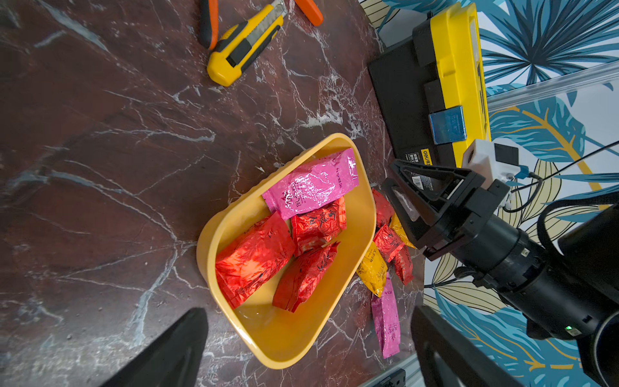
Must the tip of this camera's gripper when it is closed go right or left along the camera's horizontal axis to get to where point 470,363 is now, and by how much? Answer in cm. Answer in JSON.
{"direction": "right", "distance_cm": 4.7}

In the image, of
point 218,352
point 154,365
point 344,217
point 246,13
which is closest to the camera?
point 154,365

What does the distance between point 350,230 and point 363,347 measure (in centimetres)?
23.9

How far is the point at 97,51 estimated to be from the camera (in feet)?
0.56

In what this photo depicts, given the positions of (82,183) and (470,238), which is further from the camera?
(470,238)

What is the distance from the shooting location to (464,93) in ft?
1.29

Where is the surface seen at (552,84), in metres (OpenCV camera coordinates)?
(0.694, -0.289, 0.615)

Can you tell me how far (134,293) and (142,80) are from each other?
171 millimetres

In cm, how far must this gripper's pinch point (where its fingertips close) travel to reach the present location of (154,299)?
16.8

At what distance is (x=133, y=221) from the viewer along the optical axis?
0.593ft

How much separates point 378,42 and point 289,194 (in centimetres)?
46.5

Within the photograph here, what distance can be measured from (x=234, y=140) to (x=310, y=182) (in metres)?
0.10

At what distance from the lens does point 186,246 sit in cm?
20.9

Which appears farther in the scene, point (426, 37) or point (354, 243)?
point (426, 37)

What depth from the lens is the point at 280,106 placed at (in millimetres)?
298

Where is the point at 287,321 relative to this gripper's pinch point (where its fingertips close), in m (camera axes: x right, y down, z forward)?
(-0.025, 0.090, 0.157)

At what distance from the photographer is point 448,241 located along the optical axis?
0.704 feet

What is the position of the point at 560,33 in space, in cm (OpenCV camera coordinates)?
(58.5, -34.7, 50.2)

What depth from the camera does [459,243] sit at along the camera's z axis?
0.20m

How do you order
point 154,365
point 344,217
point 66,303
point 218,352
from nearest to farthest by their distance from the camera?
point 154,365, point 66,303, point 218,352, point 344,217

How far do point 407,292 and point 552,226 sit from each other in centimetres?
40.3

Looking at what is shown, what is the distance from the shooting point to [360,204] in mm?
347

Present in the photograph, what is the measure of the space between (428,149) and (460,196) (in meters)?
0.32

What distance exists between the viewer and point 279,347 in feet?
0.72

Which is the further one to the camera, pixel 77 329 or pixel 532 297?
pixel 532 297

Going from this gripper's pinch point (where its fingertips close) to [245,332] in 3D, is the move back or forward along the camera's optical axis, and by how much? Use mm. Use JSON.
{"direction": "forward", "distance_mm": 82}

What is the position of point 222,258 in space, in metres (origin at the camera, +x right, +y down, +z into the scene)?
(-0.085, 0.061, 0.214)
